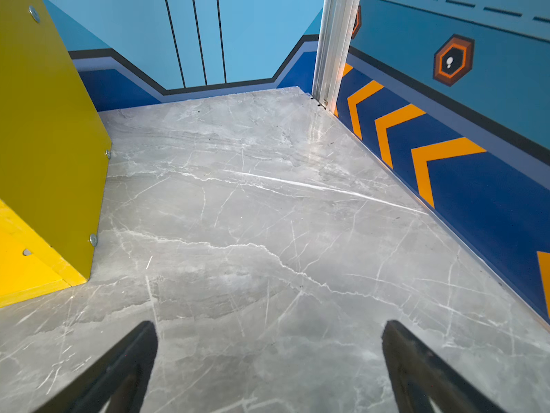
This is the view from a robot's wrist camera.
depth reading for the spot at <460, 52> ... 25.0 cm
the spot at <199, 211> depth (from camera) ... 23.7 cm
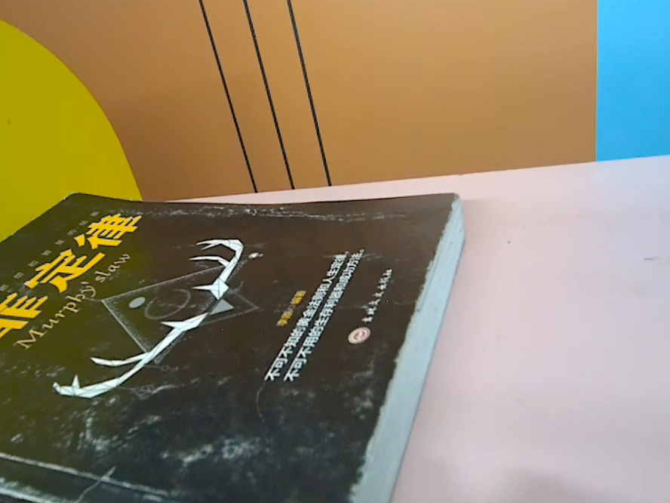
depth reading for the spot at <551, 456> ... 11.4 cm
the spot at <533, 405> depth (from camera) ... 12.6 cm
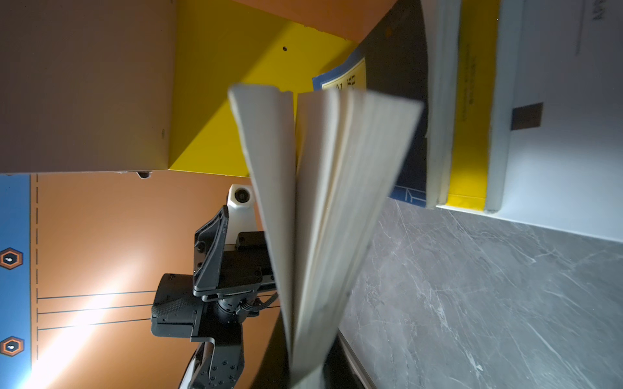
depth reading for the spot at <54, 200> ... 49.9 cm
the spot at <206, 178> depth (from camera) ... 59.2 cm
